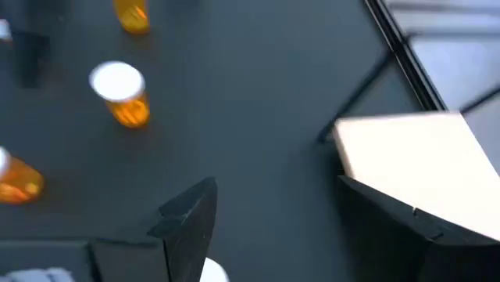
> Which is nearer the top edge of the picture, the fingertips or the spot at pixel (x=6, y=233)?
the fingertips
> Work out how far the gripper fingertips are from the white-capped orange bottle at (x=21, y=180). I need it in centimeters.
26.5 centimeters
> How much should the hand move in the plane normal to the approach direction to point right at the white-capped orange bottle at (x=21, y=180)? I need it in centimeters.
23.0 centimeters to the left / 6.2 centimeters down
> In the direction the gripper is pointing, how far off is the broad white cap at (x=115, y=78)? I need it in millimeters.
172 millimeters
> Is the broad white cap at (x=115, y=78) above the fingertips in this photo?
yes
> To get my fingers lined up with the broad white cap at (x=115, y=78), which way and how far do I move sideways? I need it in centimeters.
15.2 centimeters to the left
